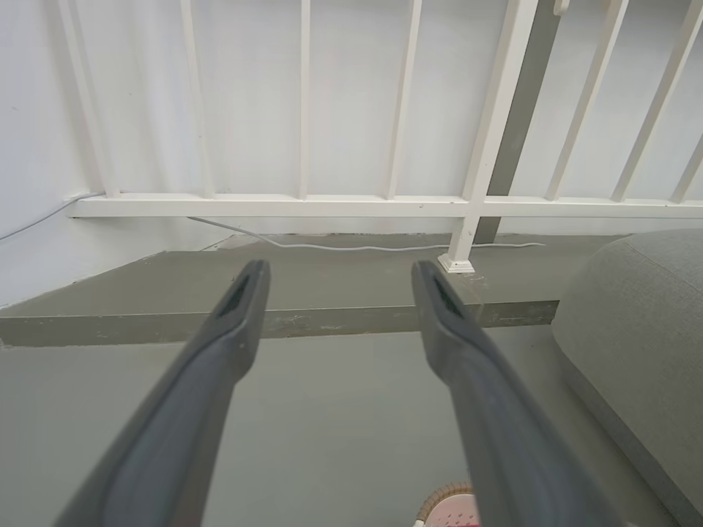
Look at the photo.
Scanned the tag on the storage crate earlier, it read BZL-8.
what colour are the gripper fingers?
dark grey
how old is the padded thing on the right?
Can't tell its age from the photo.
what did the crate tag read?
BZL-8
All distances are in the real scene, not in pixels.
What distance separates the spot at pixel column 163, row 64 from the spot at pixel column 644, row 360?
My estimate is 96.5 cm.
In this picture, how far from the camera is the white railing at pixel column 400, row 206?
78.1 cm from the camera.
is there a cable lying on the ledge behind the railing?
Yes, a thin cable runs along the ledge.
